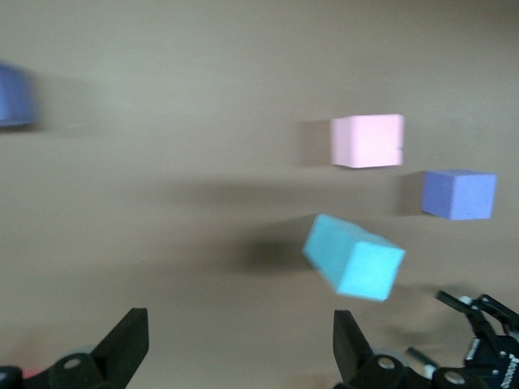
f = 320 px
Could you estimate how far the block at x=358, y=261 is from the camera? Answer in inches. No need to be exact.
13 inches

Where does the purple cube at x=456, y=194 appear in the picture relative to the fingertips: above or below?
Above

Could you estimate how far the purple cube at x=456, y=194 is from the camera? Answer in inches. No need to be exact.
16 inches

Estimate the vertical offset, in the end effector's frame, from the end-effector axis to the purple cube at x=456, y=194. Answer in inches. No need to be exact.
Up: 2 inches

